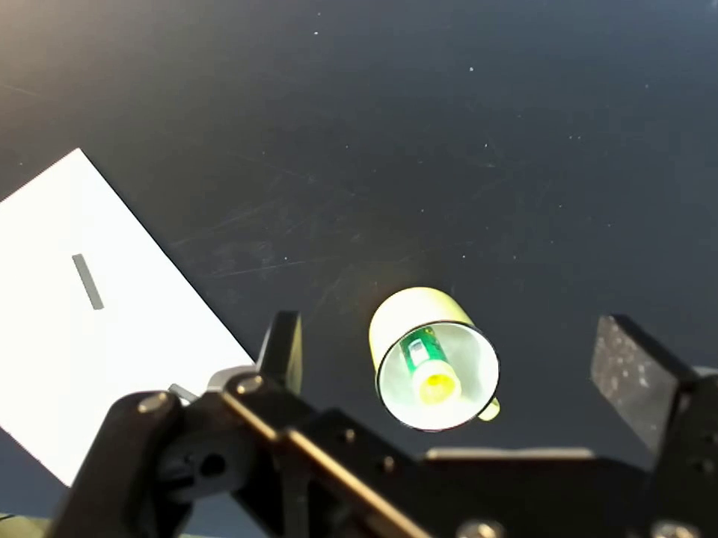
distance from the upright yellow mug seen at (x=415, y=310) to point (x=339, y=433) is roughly 13.3 inches
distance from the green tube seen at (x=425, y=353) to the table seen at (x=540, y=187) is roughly 7.1 inches
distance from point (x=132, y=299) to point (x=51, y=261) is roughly 2.7 inches
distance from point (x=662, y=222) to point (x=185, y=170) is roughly 16.0 inches
